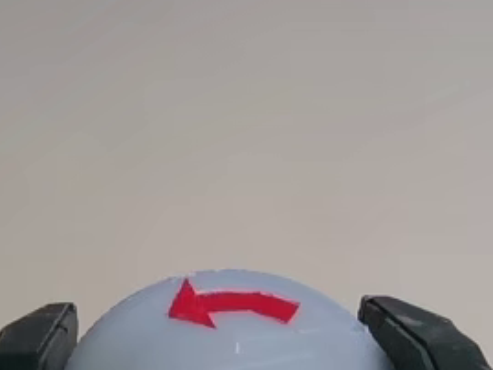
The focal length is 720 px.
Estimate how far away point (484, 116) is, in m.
0.607
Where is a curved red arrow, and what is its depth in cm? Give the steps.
Pixel: (233, 303)
Edge pixels: (172, 299), (291, 318)
Size in pixels = √((291 − 172)² + (318 − 299)²) = 121 px
Real size ≈ 1.9 cm
Distance = focal length × real size ÷ size in pixels = 720 × 1.9 ÷ 121 = 11.3 cm
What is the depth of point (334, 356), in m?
0.108
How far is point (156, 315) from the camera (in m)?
0.115
